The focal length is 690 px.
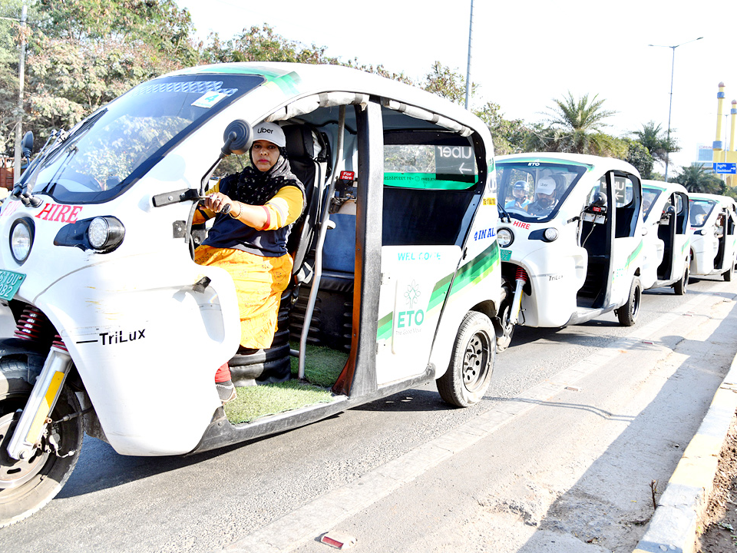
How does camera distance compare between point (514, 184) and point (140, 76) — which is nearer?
point (514, 184)

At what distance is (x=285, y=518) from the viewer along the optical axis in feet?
11.0

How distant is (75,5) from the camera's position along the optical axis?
22.1 meters

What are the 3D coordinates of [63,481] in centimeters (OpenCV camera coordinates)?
(-140, 94, 320)

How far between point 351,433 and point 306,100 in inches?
86.3

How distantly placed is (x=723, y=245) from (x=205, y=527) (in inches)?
644

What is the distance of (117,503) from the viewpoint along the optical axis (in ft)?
11.2

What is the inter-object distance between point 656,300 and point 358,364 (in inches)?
401

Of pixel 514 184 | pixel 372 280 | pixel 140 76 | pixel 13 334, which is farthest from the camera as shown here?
pixel 140 76

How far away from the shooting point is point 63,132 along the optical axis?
3.94 meters

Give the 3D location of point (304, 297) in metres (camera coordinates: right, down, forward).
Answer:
(-0.46, 0.15, 4.93)

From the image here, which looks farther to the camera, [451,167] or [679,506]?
[451,167]

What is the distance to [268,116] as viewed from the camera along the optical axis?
3503mm

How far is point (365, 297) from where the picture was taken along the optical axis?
4.04 metres

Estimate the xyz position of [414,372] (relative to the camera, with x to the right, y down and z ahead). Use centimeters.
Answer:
(30, 63, 459)

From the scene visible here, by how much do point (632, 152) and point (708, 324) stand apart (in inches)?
1214

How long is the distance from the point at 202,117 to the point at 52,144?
1.15 m

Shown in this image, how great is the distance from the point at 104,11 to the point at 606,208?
19.9m

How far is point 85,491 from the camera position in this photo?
353cm

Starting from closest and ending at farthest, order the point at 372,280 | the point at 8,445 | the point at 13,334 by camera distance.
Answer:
the point at 8,445
the point at 13,334
the point at 372,280

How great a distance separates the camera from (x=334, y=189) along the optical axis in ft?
15.3

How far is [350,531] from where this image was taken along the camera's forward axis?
326 centimetres

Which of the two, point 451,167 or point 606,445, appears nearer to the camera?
point 606,445
